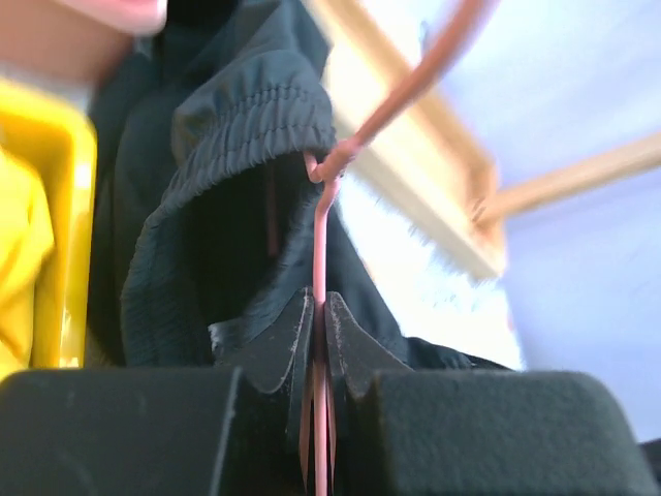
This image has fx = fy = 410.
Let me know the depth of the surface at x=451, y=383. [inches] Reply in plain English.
In this image, the depth of the surface at x=451, y=383 is roughly 1.3 in.

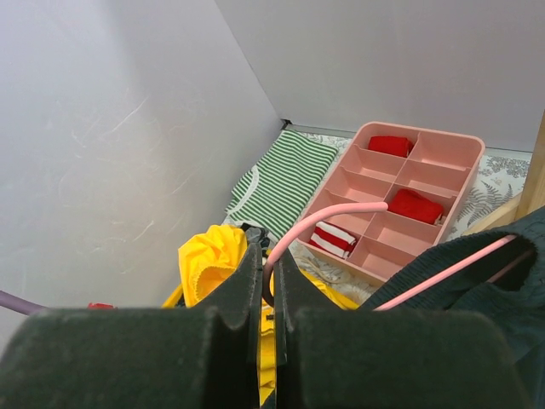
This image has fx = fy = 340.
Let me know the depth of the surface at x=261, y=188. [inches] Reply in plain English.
In this image, the depth of the surface at x=261, y=188 is roughly 32.7 in.

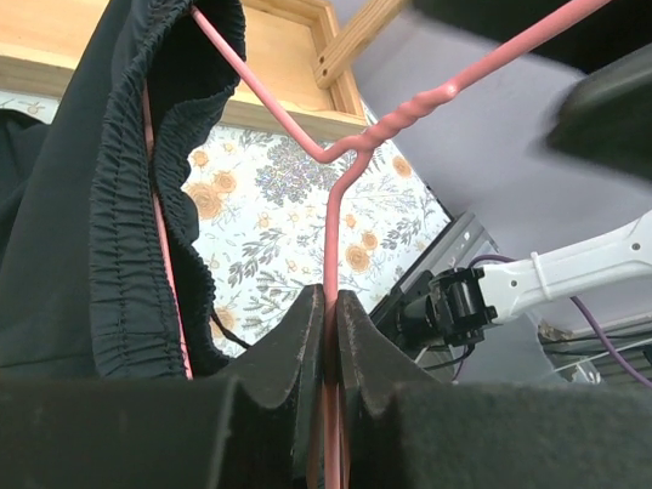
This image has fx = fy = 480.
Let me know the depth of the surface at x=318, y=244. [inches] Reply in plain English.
In this image, the depth of the surface at x=318, y=244 is roughly 24.4 in.

